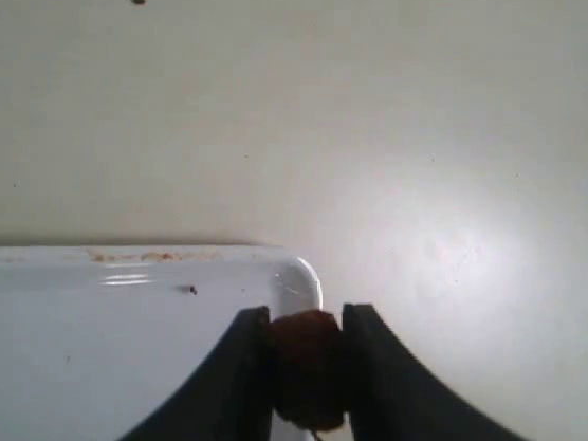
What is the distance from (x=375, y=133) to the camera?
293mm

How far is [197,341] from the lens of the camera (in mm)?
224

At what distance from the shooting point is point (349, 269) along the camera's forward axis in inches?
11.28

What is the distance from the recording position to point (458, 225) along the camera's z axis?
0.354 meters

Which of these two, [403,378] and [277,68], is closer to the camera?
[403,378]

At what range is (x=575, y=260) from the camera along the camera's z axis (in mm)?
479

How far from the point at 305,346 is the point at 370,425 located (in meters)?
0.022

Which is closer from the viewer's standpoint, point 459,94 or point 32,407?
point 32,407

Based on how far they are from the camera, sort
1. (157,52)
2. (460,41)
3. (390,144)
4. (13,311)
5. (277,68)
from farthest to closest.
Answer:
(460,41)
(390,144)
(277,68)
(157,52)
(13,311)

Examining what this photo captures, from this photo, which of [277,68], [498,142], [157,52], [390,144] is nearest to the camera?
[157,52]

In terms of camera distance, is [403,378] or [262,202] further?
[262,202]

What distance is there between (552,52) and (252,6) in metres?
0.302

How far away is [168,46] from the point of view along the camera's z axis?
8.20 inches

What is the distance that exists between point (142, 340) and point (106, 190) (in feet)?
0.198

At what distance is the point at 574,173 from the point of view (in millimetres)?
466

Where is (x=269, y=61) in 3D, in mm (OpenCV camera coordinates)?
(-12, -74, 241)

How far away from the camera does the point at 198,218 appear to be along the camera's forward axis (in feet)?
0.731

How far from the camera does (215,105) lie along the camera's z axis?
224 mm

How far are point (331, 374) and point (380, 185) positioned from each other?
0.651ft

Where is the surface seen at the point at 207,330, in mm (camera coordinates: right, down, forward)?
(-37, 47, 227)

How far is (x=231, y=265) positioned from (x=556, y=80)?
34.7 centimetres

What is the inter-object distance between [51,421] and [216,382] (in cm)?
13.4

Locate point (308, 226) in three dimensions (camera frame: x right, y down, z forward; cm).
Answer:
(0.7, 0.3, 26.5)
